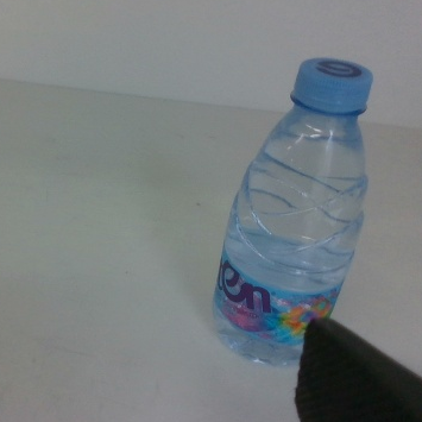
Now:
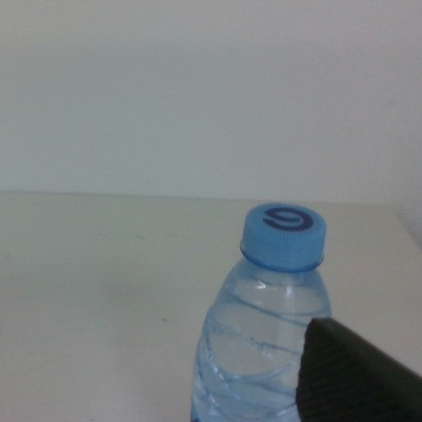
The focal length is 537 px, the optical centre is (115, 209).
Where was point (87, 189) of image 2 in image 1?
[132, 91]
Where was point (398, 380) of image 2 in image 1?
on the gripper
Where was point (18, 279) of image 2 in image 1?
[65, 160]
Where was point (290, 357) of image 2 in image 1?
[322, 197]
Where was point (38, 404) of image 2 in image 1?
[81, 257]
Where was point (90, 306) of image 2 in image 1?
[131, 187]
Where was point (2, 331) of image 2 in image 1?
[50, 199]
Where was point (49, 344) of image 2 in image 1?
[92, 213]
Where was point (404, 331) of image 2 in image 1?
out of view
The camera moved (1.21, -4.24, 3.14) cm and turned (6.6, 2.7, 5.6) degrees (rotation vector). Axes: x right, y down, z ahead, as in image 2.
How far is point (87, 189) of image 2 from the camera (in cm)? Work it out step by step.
Match in image 1: (132, 91)
Lens distortion: small
Corrected for the turn = (132, 91) rotated by (-6.6, -2.7, -5.6) degrees = (98, 155)
Parallax in y = 155 - 189 = -34 px
Pixels from centre = 155 - 209 = -54 px
Depth = (focal length * move down - pixels from centre * move ahead) / parallax = (537 * (-4.24) - (-54) * 3.14) / (-34) = (-2276.88 - (-169.56)) / (-34) = -2107.32 / (-34) = 62.0 cm
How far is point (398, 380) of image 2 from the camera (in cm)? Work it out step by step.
Match in image 1: it moves with the camera, so can't triangulate
Depth by eye ~ 8.8 cm
